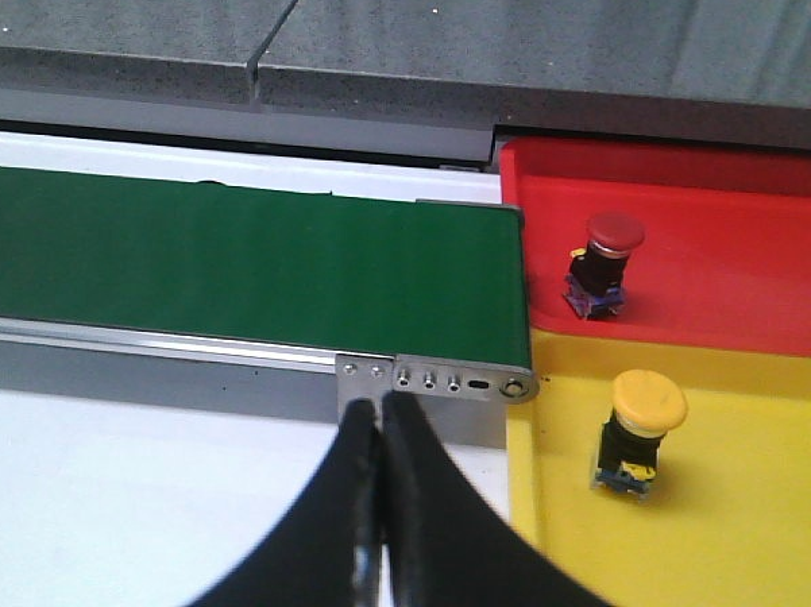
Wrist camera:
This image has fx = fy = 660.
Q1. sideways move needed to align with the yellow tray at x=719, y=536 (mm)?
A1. right: 183

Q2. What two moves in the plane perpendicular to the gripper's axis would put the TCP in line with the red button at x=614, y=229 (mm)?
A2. right: 154, down: 62

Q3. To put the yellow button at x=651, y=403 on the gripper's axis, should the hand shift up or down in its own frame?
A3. down

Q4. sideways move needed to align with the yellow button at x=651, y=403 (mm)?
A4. right: 136

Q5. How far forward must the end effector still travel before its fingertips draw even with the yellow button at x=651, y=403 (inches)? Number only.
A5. 7.8

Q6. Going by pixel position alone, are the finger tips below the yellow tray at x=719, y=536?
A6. no

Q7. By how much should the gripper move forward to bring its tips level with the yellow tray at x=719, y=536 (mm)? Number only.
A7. 194

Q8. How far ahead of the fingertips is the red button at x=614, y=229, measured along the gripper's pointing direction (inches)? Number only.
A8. 13.0

